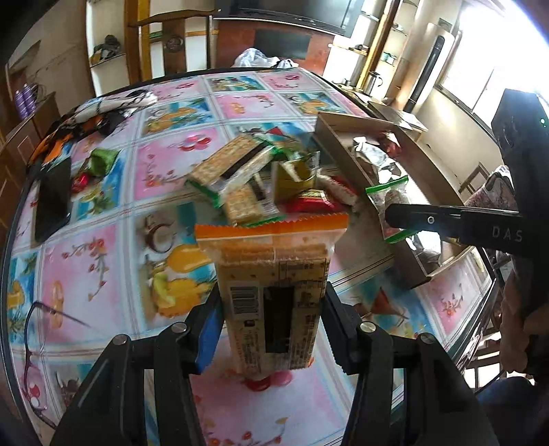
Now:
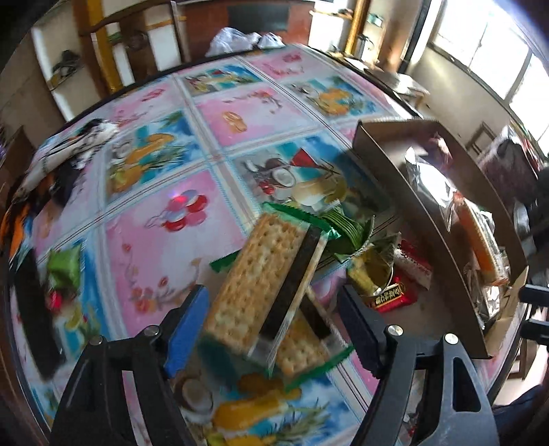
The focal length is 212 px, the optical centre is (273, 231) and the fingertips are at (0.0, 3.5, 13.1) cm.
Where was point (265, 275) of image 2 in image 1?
[232, 155]
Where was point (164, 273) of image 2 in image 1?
[173, 168]
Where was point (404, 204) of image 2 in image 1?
[342, 163]
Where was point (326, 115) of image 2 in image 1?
[303, 113]
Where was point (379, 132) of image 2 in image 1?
[338, 124]
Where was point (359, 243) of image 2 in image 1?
[293, 158]
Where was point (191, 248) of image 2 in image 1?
[194, 159]
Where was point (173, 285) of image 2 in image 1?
[176, 174]
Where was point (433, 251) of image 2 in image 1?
[360, 187]
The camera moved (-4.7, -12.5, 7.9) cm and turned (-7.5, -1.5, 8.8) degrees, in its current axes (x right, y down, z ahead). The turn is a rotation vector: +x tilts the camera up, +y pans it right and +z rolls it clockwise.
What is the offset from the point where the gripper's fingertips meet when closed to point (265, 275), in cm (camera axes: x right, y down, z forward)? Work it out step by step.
Same point in image 1: (232, 155)
Lens distortion: small
Corrected for the turn = (232, 155) rotated by (7.5, 1.5, -8.8) degrees = (222, 130)
Shift in y = 130 - 275 = -145 px
Pixels from centre = 130 - 231 = -101 px
Depth = (focal length · move down - pixels from centre · move ahead) / shift = (212 · (-12.5) - (-101) · 7.9) / (-145) = (-2650 - (-797.9)) / (-145) = -1852.1 / (-145) = 12.8 cm
Right of the camera = (x - centre x) · depth / focal length = (265 - 273) · 12.8 / 212 = -0.5 cm
Down from the camera = (y - centre y) · depth / focal length = (275 - 231) · 12.8 / 212 = 2.7 cm
From the fingertips = (right, down, depth) - fingertips = (-0.5, 2.7, 12.8) - (0.0, 3.5, 13.1) = (-0.5, -0.8, -0.3) cm
Between the fingers? yes
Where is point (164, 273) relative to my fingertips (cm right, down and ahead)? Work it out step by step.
Same point in image 1: (173, 168)
Lens distortion: too large to triangulate
Depth by eye ≈ 15.4 cm
Right of the camera ≈ -8.9 cm
Down from the camera ≈ 3.5 cm
From the fingertips = (right, down, depth) - fingertips = (-8.9, 3.5, 15.4) - (0.0, 3.5, 13.1) = (-8.9, 0.0, 2.3) cm
Between the fingers? no
